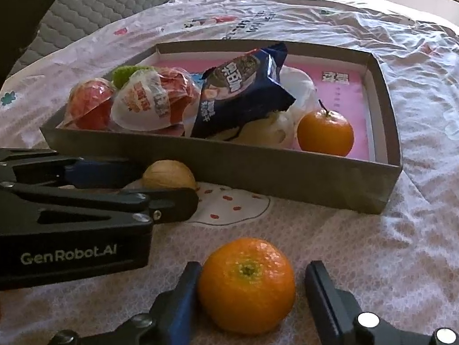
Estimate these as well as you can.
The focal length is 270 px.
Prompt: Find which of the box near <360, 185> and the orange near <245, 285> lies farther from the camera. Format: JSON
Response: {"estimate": "box"}

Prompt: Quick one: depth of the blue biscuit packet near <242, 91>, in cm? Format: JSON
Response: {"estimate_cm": 15.0}

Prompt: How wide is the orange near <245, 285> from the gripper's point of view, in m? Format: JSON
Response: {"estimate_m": 0.038}

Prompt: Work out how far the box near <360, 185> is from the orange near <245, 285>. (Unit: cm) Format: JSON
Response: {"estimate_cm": 9.1}

